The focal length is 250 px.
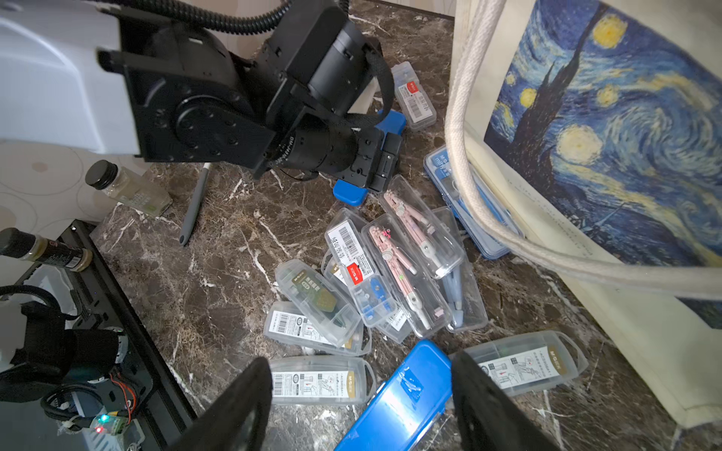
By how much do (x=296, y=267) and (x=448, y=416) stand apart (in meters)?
0.235

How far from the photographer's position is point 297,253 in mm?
371

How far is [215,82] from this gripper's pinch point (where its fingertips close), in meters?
0.155

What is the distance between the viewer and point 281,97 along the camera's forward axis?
16.7cm

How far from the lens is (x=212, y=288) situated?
38.5 cm

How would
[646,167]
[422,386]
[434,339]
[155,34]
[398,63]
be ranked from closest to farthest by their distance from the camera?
[155,34] < [646,167] < [422,386] < [434,339] < [398,63]

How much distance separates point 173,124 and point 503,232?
22.1 centimetres

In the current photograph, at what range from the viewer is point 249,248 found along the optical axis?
39.3 centimetres

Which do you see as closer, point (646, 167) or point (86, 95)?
point (86, 95)

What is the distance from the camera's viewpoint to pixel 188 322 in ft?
1.229

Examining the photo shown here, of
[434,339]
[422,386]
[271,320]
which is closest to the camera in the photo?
[422,386]

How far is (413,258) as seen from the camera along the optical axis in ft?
0.970

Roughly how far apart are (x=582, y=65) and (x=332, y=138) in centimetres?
18.6

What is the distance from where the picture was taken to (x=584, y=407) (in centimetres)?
23.9

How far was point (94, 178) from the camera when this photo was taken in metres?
0.375

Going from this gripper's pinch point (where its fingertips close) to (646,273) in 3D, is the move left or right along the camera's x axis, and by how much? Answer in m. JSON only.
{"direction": "right", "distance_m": 0.127}

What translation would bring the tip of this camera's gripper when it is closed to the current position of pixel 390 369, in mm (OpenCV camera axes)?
(35, 106, 195)

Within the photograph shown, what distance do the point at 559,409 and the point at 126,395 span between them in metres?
0.521

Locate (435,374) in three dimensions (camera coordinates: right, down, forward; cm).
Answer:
(7.4, 13.8, 24.7)

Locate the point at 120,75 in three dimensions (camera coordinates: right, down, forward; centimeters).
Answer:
(-11.2, -6.4, 11.7)

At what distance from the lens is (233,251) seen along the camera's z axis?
1.309ft

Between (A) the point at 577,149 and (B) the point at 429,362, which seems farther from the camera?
(B) the point at 429,362

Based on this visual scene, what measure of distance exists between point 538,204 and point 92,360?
0.587m

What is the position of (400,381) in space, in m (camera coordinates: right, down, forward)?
(0.041, 0.149, 0.256)

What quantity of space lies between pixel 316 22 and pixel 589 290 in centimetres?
32.7

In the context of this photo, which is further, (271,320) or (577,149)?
(271,320)

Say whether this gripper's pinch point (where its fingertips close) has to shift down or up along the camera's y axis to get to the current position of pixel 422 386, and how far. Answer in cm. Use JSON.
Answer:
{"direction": "down", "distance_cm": 9.9}
